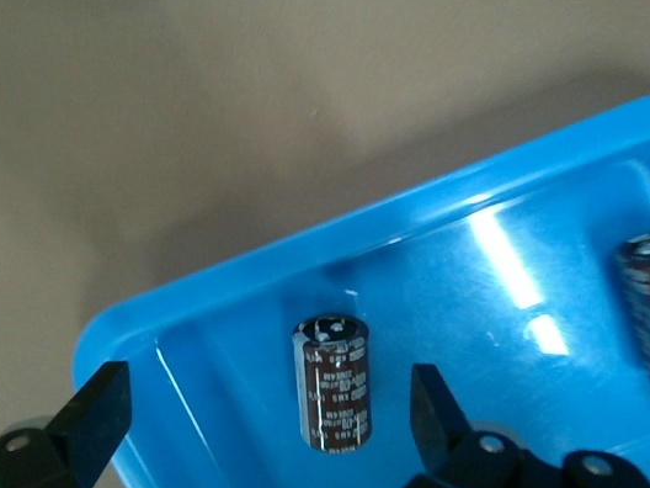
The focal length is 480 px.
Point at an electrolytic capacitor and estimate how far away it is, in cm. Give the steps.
Location: (333, 383)
Edges: (329, 314), (333, 452)
Size in pixels = √((333 - 329)² + (452 - 314)²) = 138 px
Physical size ≈ 5.3 cm
Distance from the camera = focal length · physical size / size in pixels = 480 · 5.3 / 138 = 18.4 cm
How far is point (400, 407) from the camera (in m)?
0.211
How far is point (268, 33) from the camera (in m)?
0.183
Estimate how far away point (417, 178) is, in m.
0.190
